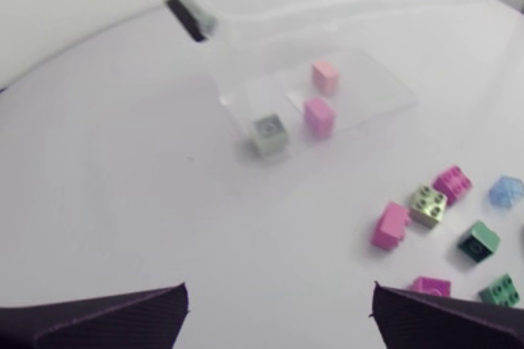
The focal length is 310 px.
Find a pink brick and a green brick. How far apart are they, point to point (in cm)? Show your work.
Pink brick: pixel (390, 231), depth ≈ 24.6 cm
Green brick: pixel (479, 241), depth ≈ 23.8 cm
Gap in the image plane ≈ 9.1 cm
Depth gap = 24.6 − 23.8 = 0.8 cm
Distance = √(gap in the image plane² + depth gap²) = √(9.1² + 0.8²) = 9.1 cm
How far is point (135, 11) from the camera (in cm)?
50.3
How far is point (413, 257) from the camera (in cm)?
26.7
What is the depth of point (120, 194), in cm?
30.9
